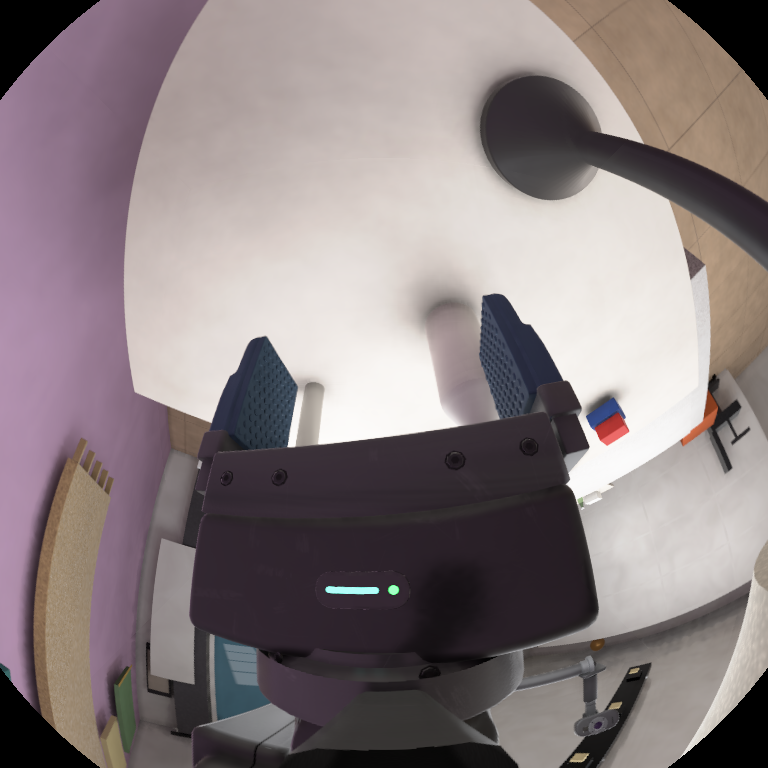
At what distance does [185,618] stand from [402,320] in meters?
2.575

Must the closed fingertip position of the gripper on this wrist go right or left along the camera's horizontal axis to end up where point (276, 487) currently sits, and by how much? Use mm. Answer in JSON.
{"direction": "left", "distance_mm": 24}

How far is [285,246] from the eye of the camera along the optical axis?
7.97 inches

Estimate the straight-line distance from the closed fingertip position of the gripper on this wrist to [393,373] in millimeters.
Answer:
192

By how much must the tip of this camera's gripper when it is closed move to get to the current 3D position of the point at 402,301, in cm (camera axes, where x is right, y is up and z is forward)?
(1.9, 5.6, 12.0)

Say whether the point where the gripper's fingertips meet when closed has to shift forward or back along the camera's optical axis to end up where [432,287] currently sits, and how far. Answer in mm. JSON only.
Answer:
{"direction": "forward", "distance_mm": 109}

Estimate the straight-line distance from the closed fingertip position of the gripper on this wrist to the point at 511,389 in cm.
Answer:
6.3

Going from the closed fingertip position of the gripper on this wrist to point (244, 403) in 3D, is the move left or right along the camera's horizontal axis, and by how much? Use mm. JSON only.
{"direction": "left", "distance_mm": 49}

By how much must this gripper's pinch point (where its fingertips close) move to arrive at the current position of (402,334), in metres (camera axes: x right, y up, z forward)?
(0.021, 0.031, 0.149)

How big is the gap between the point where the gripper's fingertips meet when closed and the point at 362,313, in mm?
137

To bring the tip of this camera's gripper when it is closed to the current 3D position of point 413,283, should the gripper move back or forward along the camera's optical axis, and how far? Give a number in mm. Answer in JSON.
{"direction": "forward", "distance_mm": 105}

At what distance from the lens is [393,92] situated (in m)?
0.116

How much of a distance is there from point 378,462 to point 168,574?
256.7 cm

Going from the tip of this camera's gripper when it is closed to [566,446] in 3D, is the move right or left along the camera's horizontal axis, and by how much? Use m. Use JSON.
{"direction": "right", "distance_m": 0.051}

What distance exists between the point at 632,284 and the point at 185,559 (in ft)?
8.901

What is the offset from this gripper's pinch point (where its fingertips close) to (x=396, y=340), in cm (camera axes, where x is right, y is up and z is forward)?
(1.5, 2.6, 15.5)

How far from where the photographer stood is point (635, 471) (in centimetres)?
231.2

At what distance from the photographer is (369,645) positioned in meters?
0.038

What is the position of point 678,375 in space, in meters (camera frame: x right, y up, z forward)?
(0.568, 0.016, 0.346)

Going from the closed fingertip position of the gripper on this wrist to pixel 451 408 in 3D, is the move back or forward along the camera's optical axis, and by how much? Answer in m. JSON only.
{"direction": "forward", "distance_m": 0.069}
